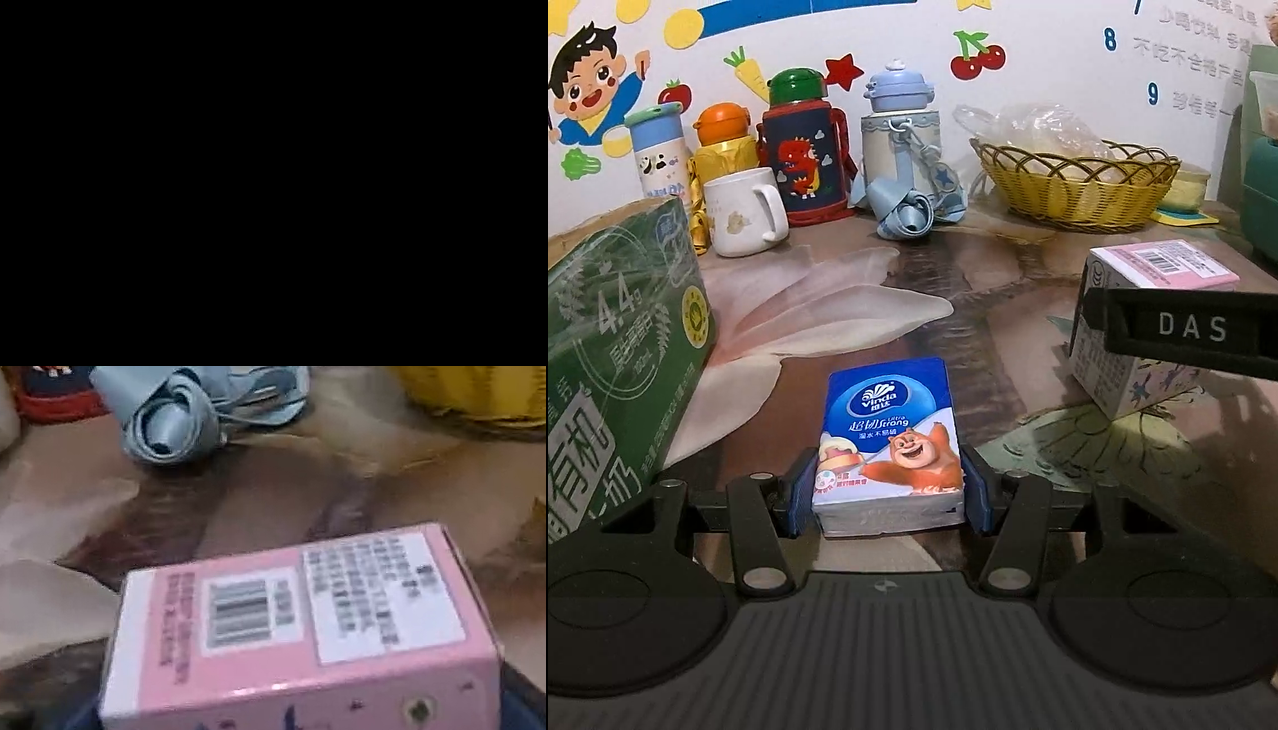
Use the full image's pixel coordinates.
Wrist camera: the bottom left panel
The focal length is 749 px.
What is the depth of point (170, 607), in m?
0.128
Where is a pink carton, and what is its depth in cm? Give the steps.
Pixel: (304, 698)
Edge pixels: (100, 715), (499, 696)
Apparent size = sqrt((499 - 100)^2 + (715 - 696)^2) = 399 px
Real size: about 6.1 cm
Distance from the camera = focal length * real size / apparent size = 749 * 6.1 / 399 = 11.5 cm
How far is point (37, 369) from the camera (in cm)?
47.7
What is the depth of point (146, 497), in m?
0.353
